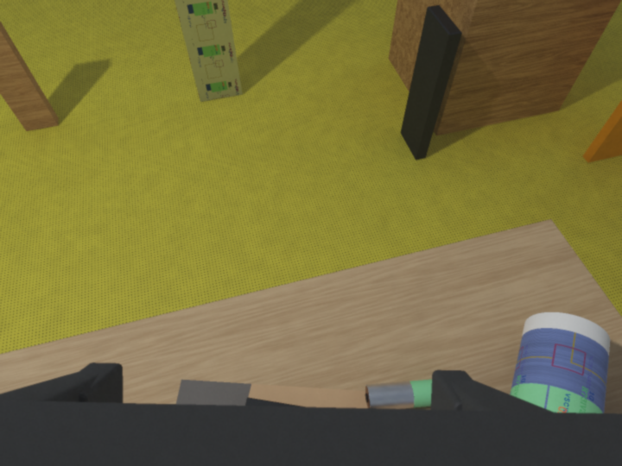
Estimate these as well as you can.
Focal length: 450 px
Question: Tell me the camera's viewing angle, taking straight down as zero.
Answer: 35°

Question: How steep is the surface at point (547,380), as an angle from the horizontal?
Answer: 33°

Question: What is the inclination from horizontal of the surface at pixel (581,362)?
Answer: 5°

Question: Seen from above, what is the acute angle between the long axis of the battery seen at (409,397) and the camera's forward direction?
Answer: 86°

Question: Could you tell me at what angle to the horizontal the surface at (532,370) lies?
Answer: 54°

